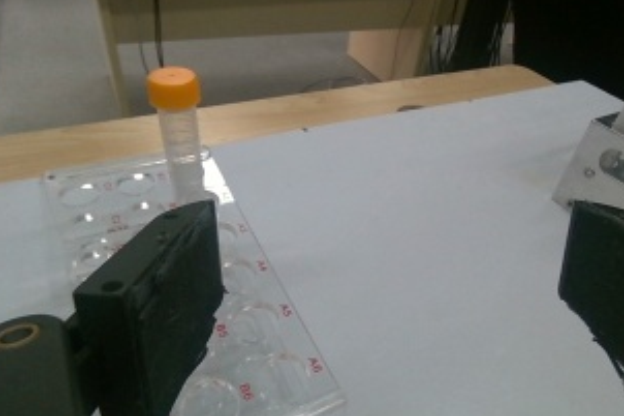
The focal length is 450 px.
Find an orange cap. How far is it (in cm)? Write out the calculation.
Pixel: (172, 81)
Opposite edges: (147, 87), (199, 87)
Size in the image = 199 - 147 = 52 px
Actual size ~ 2.1 cm
Depth = focal length * actual size / size in the image = 450 * 2.1 / 52 = 18.2 cm
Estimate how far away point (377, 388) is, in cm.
22.2
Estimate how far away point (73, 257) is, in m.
0.175
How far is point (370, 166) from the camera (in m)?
0.369
